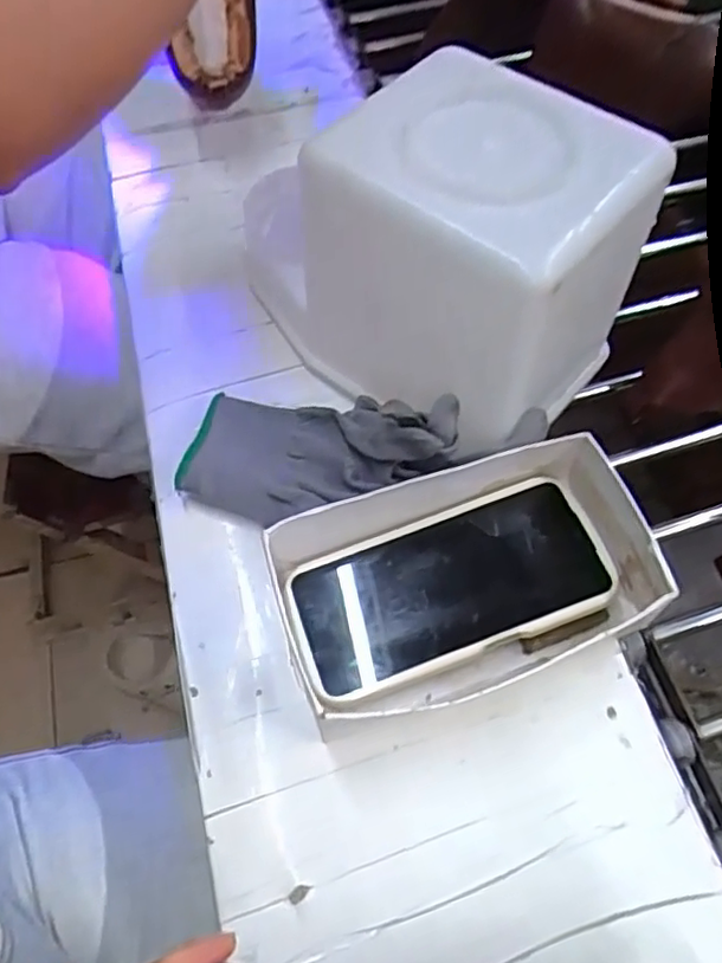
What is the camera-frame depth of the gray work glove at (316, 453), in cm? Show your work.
Edge pixels: (181, 460), (450, 462)
True size across the view ≈ 15.7 cm
Apparent size = √((450 - 181)² + (462 - 460)²) = 269 px
Focal length ≈ 740 px
Distance = focal length · true size / apparent size = 740 · 15.7 / 269 = 43.2 cm
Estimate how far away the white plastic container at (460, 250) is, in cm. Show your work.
Edge pixels: (247, 195), (607, 353)
True size across the view ≈ 22.8 cm
Apparent size = √((607 - 247)² + (353 - 195)²) = 393 px
Distance = focal length · true size / apparent size = 740 · 22.8 / 393 = 42.9 cm
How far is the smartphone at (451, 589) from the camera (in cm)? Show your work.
Edge pixels: (302, 652), (599, 539)
True size across the view ≈ 17.0 cm
Apparent size = √((599 - 302)² + (652 - 539)²) = 318 px
Distance = focal length · true size / apparent size = 740 · 17.0 / 318 = 39.6 cm
